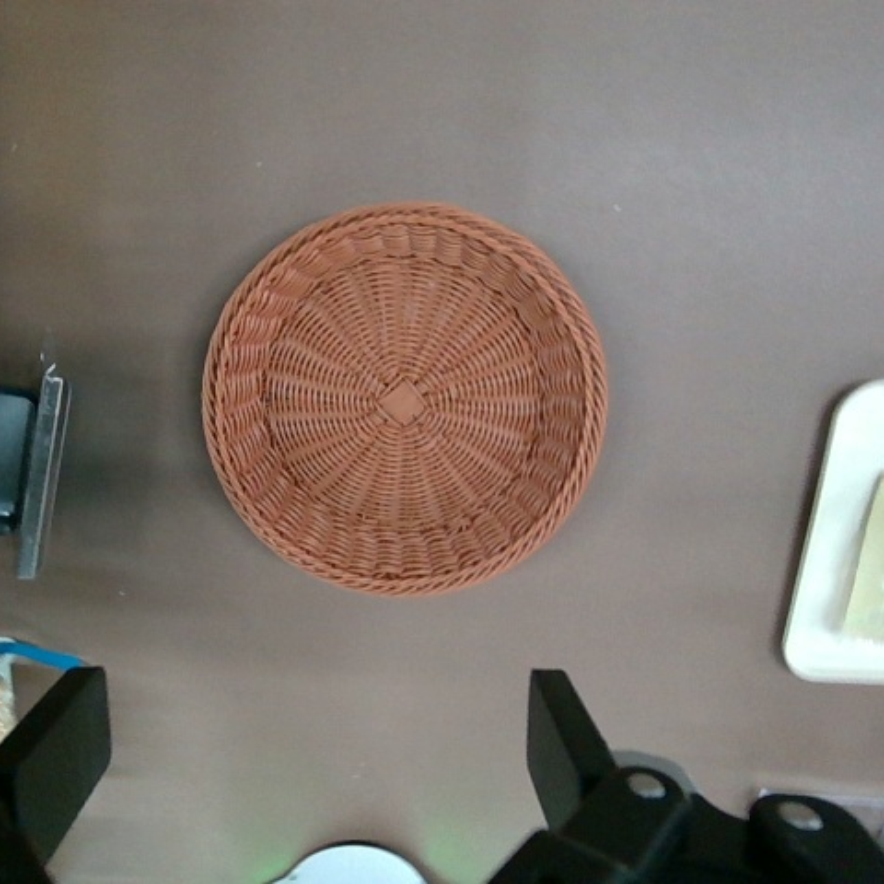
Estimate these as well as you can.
gripper tip distance to the basket at 406,367 (cm):
40.3
